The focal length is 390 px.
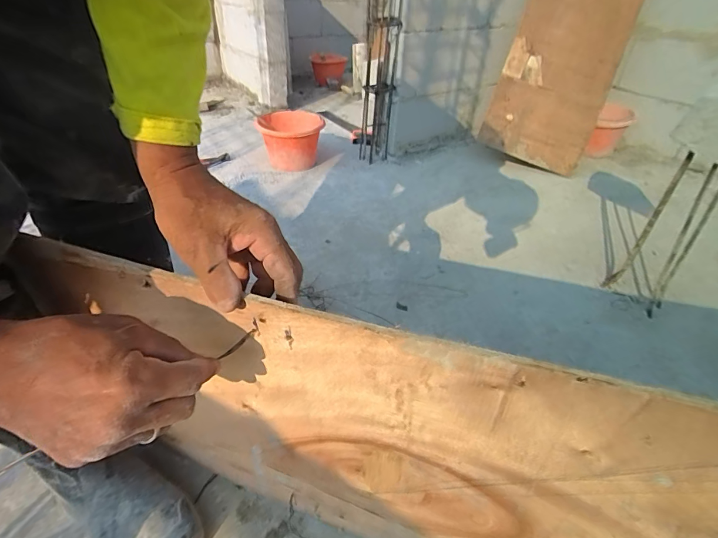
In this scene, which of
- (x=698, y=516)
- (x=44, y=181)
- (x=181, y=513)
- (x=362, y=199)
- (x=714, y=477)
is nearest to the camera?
(x=714, y=477)

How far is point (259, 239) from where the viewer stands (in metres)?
0.28

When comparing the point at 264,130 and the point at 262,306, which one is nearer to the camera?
the point at 262,306

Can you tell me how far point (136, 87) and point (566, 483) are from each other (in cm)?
41.4

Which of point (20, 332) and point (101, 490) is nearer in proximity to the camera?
point (20, 332)

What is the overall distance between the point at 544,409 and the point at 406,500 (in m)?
0.20

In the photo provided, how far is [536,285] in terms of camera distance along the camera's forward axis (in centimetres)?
90.0

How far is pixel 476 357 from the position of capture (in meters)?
0.25

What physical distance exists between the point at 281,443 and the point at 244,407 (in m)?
0.06

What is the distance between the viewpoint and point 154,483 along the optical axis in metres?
0.49

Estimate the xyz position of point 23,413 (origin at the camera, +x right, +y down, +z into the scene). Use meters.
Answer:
(-0.178, 0.077, 0.207)

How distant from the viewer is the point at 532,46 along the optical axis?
145.6 centimetres

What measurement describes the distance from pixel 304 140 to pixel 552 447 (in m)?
1.25

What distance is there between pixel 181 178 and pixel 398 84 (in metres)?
1.25

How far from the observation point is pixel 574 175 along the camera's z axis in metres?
1.46

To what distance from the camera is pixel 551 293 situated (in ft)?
2.89

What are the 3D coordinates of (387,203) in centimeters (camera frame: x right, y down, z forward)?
(9.0, -20.7, 123.2)

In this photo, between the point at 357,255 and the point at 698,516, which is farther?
the point at 357,255

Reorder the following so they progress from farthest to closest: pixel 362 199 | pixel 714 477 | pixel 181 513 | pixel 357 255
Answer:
pixel 362 199 → pixel 357 255 → pixel 181 513 → pixel 714 477

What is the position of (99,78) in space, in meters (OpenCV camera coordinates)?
(-0.253, -0.185, 0.378)

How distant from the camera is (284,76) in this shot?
6.397ft

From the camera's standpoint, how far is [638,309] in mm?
843

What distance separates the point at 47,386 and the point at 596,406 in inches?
12.48
